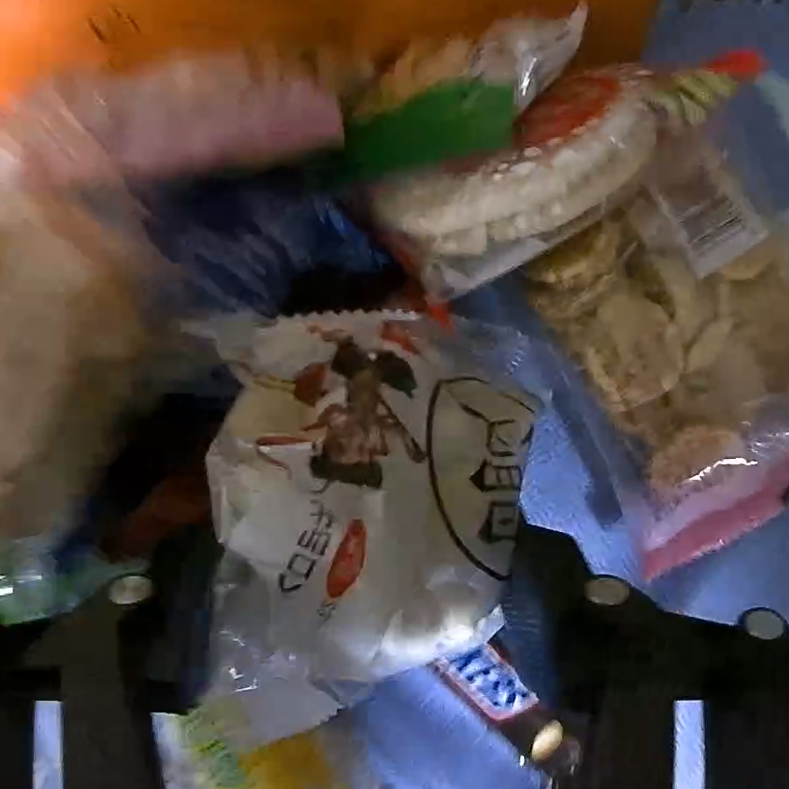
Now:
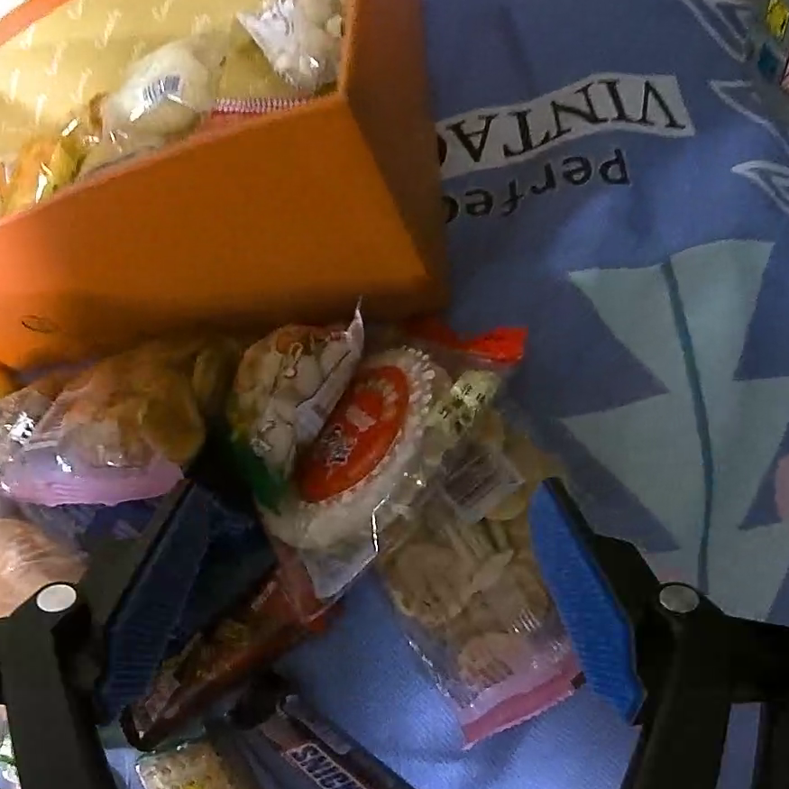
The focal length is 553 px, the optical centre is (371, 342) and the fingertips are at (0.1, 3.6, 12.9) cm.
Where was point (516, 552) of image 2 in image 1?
[742, 320]
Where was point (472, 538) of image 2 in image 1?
[698, 294]
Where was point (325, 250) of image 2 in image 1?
out of view
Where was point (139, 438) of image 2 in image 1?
[272, 66]
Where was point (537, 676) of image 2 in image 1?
[745, 485]
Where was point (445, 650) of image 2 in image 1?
[641, 445]
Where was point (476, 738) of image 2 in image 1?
[655, 571]
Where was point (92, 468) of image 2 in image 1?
[192, 111]
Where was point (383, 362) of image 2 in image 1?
[582, 75]
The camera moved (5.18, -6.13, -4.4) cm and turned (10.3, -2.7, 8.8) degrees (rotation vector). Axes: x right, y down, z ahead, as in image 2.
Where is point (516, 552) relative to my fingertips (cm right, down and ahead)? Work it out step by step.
In image 1: (742, 320)
Lens distortion: too large to triangulate
Estimated depth ≈ 15.2 cm
Right of the camera ≈ 4.3 cm
Down from the camera ≈ 6.2 cm
From the fingertips = (right, down, depth) − fingertips = (4.3, 6.2, 15.2) − (0.1, 3.6, 12.9) = (4.2, 2.6, 2.3) cm
Would closing now pinch that exact spot? no
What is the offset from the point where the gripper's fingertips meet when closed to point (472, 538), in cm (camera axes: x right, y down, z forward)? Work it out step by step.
In image 1: (698, 294)
Lens distortion: too large to triangulate
Estimated depth ≈ 15.7 cm
Right of the camera ≈ 3.1 cm
Down from the camera ≈ 5.9 cm
From the fingertips = (right, down, depth) − fingertips = (3.1, 5.9, 15.7) − (0.1, 3.6, 12.9) = (3.0, 2.3, 2.8) cm
Would closing now pinch that exact spot? no
